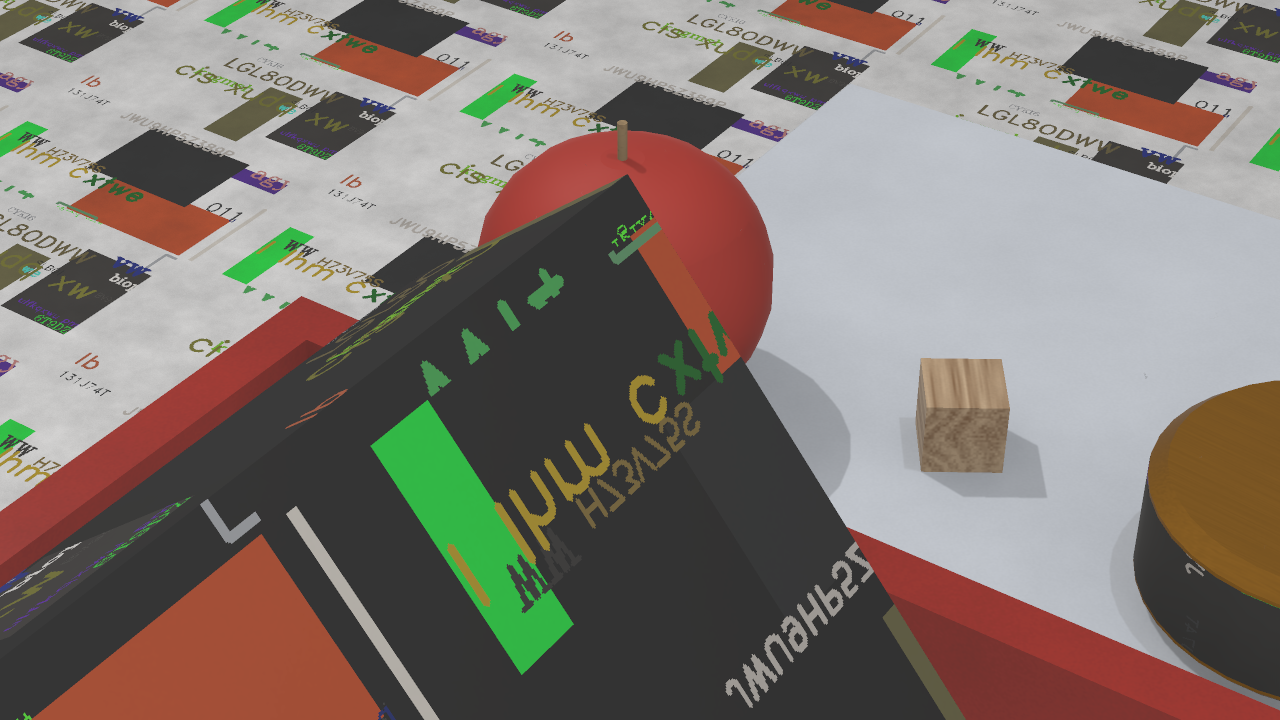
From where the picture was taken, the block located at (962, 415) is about 22.0 inches away.
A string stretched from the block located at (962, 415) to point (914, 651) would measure 9.1 inches.
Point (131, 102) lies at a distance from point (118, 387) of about 17.8 inches.
